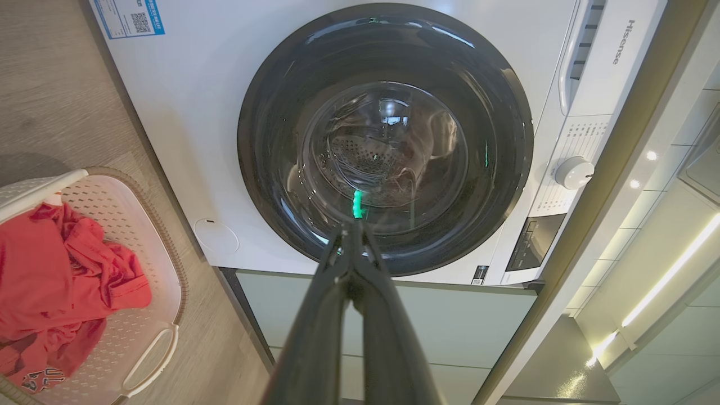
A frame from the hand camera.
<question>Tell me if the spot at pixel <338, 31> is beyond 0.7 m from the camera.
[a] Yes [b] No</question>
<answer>b</answer>
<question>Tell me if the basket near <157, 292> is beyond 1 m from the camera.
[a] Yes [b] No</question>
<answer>b</answer>
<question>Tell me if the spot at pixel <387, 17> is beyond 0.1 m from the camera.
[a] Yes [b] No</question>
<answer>a</answer>
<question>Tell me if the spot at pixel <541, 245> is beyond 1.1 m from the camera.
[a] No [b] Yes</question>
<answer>a</answer>
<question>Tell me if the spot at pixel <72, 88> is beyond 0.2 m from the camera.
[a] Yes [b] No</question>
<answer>a</answer>
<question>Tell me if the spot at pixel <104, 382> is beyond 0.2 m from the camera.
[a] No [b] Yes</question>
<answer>b</answer>
